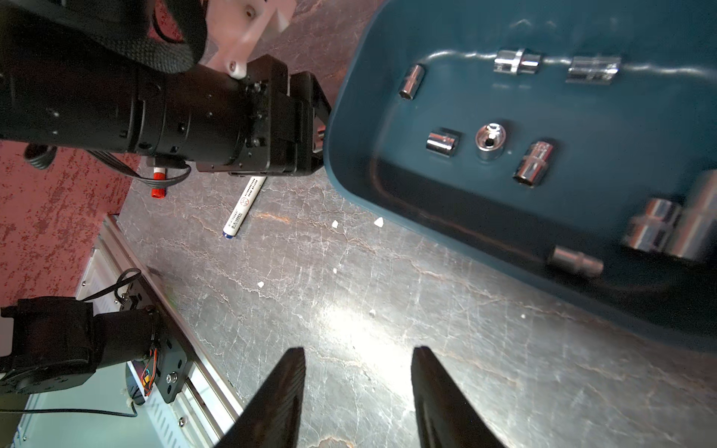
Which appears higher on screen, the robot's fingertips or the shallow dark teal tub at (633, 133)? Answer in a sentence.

In the photo, the shallow dark teal tub at (633, 133) appears higher than the robot's fingertips.

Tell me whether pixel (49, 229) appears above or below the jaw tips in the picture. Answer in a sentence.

Pixel (49, 229) appears above the jaw tips in the picture.

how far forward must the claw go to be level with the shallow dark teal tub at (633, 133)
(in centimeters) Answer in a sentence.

Along the gripper's pointing direction, the shallow dark teal tub at (633, 133) lies ahead of the fingertips by 10.6 centimeters.

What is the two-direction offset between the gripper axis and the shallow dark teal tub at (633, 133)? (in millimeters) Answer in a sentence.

The in-plane displacement from the gripper axis to the shallow dark teal tub at (633, 133) amounts to 178 millimeters to the right and 63 millimeters up.

